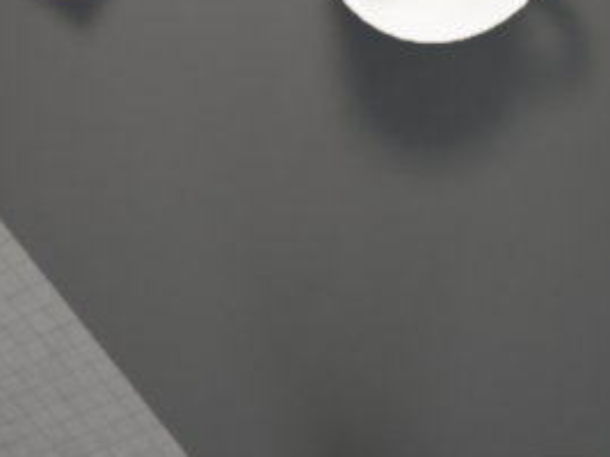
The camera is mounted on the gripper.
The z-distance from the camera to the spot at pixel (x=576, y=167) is 328 millimeters.
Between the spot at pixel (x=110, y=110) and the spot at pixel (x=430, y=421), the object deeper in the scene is the spot at pixel (x=430, y=421).
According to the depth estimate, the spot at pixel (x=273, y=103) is 316 millimeters from the camera.
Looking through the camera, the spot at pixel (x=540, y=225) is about 343 millimeters away.
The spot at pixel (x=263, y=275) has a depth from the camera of 363 millimeters.
